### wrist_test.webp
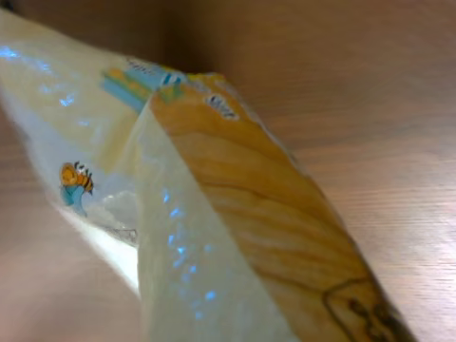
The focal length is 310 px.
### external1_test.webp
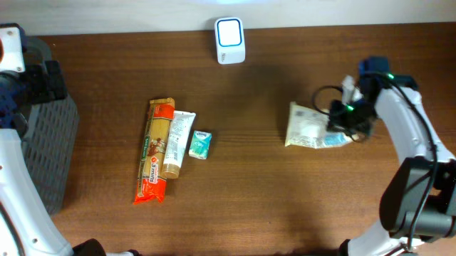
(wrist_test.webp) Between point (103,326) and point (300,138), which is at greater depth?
Point (103,326).
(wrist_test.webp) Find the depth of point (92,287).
26.5 centimetres.
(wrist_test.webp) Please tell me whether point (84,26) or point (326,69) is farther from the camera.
Point (84,26).
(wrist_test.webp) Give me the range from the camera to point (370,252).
17.9 centimetres.
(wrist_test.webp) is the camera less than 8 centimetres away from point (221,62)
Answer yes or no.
No.
